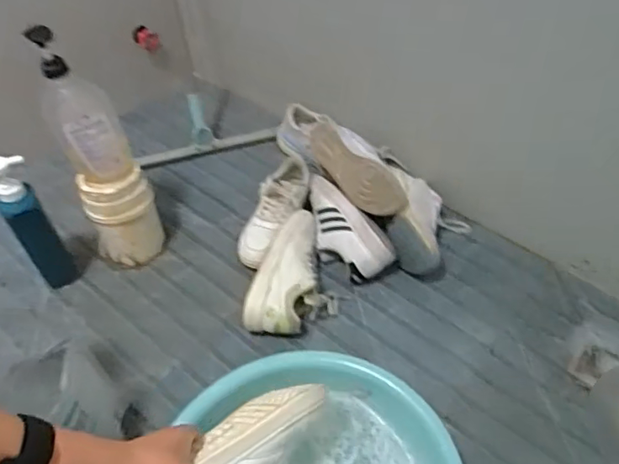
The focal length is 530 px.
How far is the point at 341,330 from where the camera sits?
0.90m

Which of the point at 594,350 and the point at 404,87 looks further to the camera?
the point at 404,87

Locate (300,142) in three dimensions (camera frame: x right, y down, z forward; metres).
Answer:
(-0.018, -0.190, 1.123)

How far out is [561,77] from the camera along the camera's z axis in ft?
3.60

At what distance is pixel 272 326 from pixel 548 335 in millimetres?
470

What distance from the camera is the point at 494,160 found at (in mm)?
1236

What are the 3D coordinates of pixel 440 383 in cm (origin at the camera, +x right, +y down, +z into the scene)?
(21.1, 24.5, 83.8)

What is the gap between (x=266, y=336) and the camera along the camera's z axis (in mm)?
892

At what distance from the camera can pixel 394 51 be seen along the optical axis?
110.5cm

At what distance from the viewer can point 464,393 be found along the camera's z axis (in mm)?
824

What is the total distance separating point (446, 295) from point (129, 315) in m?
0.56

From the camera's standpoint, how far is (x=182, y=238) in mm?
1044

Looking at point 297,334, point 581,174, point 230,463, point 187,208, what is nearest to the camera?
point 230,463

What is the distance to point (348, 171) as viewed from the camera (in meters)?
1.00

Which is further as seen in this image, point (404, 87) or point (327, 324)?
point (404, 87)

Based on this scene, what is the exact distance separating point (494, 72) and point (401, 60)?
0.663 ft

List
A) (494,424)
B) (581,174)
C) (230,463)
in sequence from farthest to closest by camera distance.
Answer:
(581,174), (494,424), (230,463)

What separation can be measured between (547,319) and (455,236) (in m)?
0.23

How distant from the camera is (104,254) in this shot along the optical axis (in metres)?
1.00

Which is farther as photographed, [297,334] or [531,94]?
[531,94]

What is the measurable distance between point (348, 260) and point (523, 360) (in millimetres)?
339

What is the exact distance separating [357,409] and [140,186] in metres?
0.52

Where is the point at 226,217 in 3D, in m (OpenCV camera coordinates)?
(-0.167, -0.030, 1.083)
